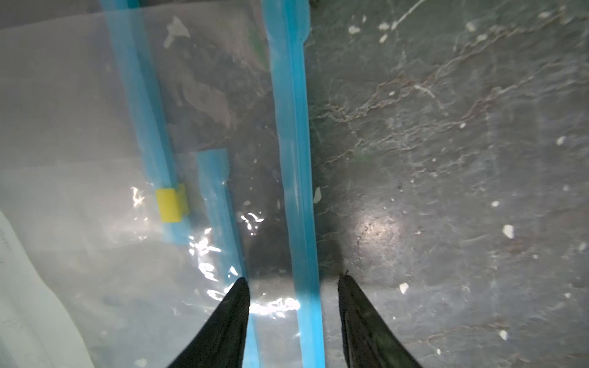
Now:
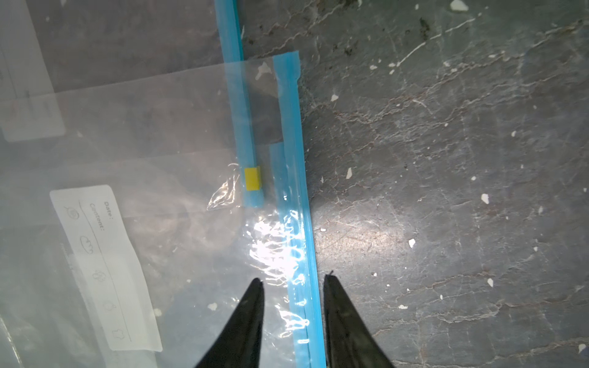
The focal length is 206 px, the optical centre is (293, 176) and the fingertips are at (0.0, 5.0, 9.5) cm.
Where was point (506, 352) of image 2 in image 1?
out of view
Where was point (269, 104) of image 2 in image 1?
[189, 89]
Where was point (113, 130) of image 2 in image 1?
out of view
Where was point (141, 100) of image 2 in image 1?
out of view
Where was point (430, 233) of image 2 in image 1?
[430, 275]
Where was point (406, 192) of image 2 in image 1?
[398, 222]
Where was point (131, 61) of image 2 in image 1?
out of view
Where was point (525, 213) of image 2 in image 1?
[560, 251]
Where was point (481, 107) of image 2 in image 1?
[518, 99]
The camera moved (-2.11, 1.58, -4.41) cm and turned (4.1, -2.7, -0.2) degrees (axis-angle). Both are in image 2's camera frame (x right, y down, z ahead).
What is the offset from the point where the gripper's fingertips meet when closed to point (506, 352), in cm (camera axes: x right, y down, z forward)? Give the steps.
Match in image 1: out of view, so can't triangulate
Estimated depth ≈ 14.6 cm
Right of the camera ≈ 15.1 cm
Down from the camera ≈ 11.8 cm
Offset = (right, down, depth) - fingertips = (15.1, 11.8, 14.6) - (0.0, 5.0, 9.5) = (15.1, 6.8, 5.1) cm
Between the fingers? no
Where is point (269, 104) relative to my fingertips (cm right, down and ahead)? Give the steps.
Match in image 1: (189, 89)
Lens distortion: small
Without the rotation = (189, 89) rotated by (-4.1, 2.7, 0.2) degrees = (204, 107)
Shift in x = 204 - 269 = -65 px
Pixels from centre = 204 - 293 = -89 px
Depth = (focal length · move right - pixels from centre · move ahead) / shift = (206 · (-2.11) - (-89) · (-4.41)) / (-65) = (-434.66 - 392.49) / (-65) = -827.15 / (-65) = 12.7 cm
Right of the camera ≈ -1.5 cm
Down from the camera ≈ -4.1 cm
Offset = (right, down, depth) - fingertips = (-1.5, -4.1, 12.7) - (0.0, 5.0, 9.5) = (-1.5, -9.1, 3.2) cm
Between the fingers? no
